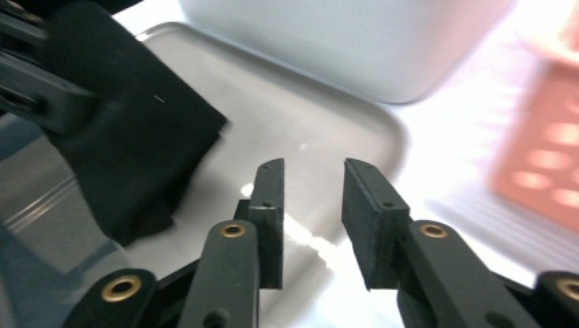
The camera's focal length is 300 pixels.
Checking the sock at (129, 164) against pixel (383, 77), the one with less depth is the sock at (129, 164).
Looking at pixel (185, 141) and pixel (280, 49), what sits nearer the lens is pixel (185, 141).
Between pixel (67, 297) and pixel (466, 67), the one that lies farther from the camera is pixel (466, 67).
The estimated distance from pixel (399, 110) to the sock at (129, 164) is 16.4 centimeters.
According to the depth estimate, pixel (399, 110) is 19.8 centimeters from the camera.
